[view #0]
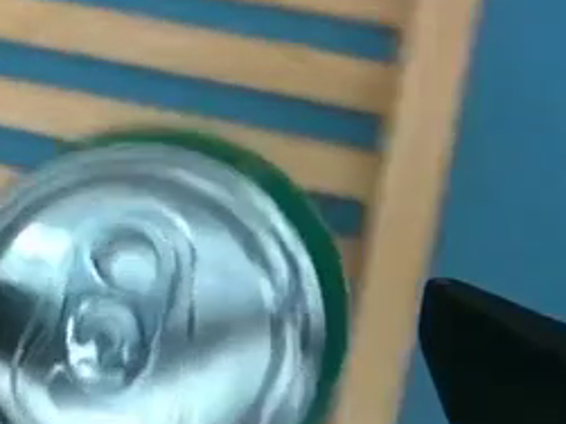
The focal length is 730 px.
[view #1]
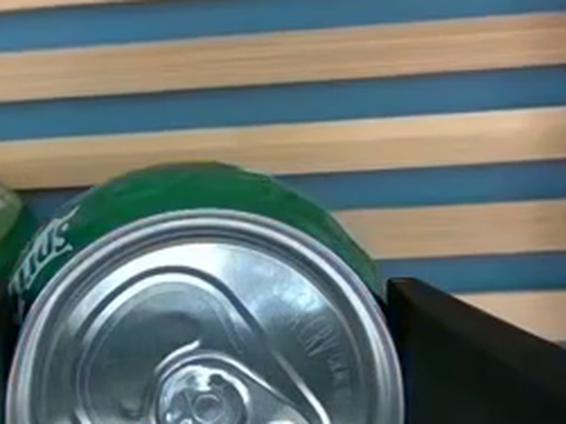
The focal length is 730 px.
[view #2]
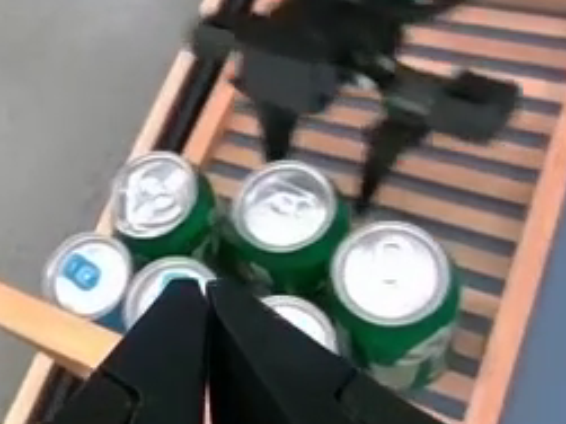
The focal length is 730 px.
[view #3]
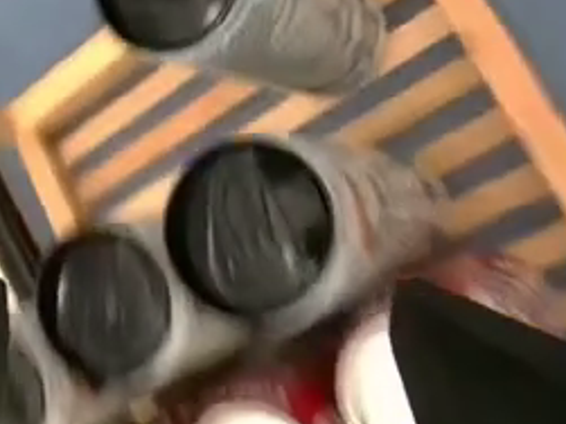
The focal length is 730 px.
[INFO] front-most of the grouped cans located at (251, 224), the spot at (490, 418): The spot at (490, 418).
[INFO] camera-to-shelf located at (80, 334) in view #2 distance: 33.7 centimetres.
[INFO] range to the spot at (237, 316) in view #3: 21.6 centimetres.
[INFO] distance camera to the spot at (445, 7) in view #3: 33.1 centimetres.
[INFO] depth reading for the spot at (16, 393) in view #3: 24.8 centimetres.
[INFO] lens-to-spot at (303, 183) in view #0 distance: 22.9 centimetres.
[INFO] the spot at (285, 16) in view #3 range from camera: 24.2 centimetres.
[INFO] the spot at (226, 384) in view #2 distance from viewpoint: 8.8 centimetres.
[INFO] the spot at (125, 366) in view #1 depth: 9.1 centimetres.
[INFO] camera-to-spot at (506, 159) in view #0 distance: 24.4 centimetres.
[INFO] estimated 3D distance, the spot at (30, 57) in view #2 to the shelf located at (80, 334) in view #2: 157.5 centimetres.
